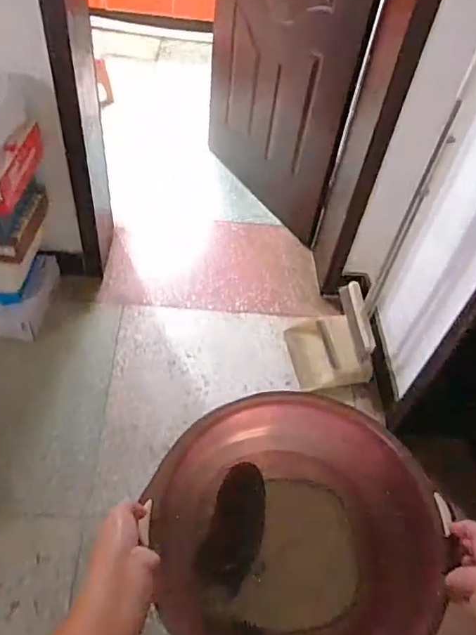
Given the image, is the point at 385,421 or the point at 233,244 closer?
the point at 385,421

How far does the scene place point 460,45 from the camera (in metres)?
1.208

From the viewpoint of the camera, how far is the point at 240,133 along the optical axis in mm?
2260

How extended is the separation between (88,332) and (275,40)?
1.279 meters

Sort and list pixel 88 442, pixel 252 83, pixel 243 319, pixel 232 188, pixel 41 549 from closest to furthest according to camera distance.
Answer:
pixel 41 549
pixel 88 442
pixel 243 319
pixel 252 83
pixel 232 188

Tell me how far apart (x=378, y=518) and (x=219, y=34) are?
6.810 feet

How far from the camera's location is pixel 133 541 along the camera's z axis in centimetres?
46.7

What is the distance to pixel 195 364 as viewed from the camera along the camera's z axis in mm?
1705

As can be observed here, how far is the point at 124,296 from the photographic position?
1861mm

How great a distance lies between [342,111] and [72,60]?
0.890 m

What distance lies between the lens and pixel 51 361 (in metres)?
1.735

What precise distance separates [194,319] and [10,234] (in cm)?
67.6

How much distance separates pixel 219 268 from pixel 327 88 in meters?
0.767

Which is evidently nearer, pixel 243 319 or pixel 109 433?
pixel 109 433

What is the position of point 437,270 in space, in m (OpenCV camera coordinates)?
(0.547, -0.129, 1.349)

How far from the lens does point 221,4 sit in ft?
6.587

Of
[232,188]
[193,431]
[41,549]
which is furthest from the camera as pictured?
[232,188]

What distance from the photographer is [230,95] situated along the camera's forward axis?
2.220 meters

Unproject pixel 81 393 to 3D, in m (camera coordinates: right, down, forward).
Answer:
(-0.505, 0.247, 1.618)

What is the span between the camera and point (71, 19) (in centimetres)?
127.6

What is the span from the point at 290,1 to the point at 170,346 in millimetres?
1247

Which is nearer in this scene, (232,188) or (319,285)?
(319,285)

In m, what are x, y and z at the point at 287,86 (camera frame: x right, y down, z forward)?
(0.188, -0.880, 1.901)
